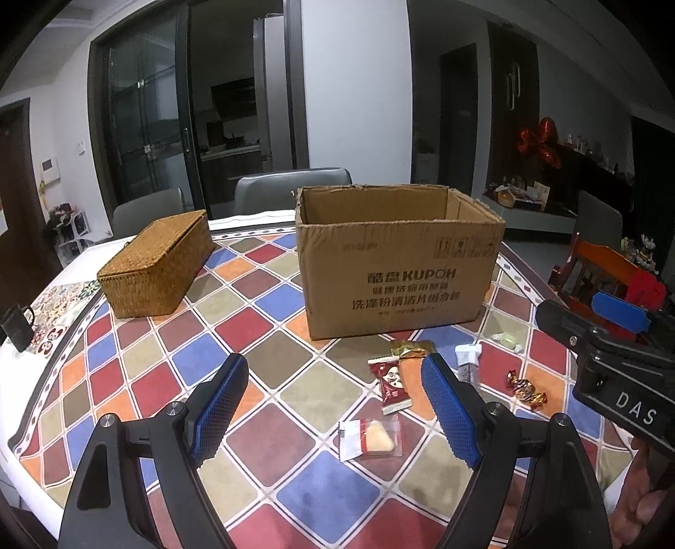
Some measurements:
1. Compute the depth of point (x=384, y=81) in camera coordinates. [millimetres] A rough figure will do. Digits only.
1061
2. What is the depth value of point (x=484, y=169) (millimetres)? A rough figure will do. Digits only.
2085
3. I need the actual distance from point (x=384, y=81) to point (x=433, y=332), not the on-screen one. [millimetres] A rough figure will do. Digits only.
1392
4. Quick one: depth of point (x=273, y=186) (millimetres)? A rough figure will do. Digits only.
737
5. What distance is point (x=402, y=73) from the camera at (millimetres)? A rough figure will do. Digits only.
1028
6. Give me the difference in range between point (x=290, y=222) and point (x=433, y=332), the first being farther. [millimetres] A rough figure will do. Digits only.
334
